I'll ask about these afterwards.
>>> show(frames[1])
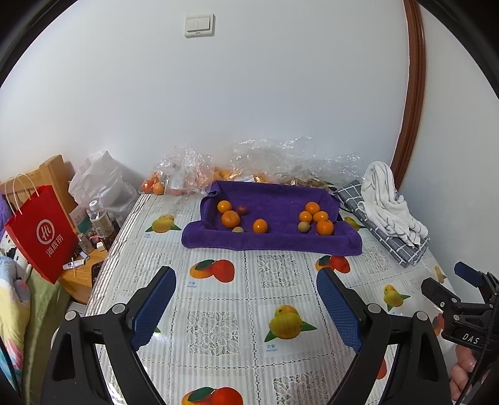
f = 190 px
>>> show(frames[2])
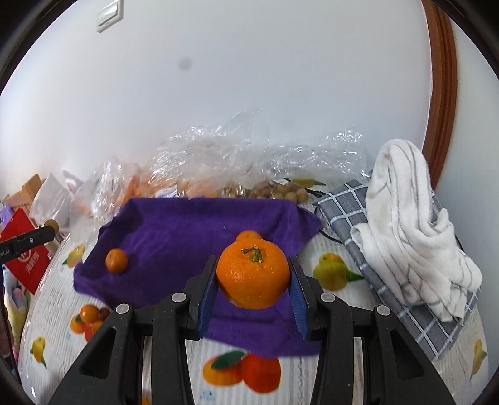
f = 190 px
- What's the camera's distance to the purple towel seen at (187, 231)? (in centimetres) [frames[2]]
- About 31.2cm.
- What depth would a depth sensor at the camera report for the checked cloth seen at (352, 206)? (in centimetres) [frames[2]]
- About 28.0cm.
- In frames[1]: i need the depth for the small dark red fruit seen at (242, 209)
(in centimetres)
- About 46.5cm.
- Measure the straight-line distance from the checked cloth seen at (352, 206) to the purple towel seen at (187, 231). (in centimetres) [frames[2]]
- About 27.6cm.
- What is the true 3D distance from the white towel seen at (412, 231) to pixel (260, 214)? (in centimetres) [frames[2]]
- About 22.7cm.
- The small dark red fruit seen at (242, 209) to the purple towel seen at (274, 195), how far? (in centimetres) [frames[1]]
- About 12.4cm.
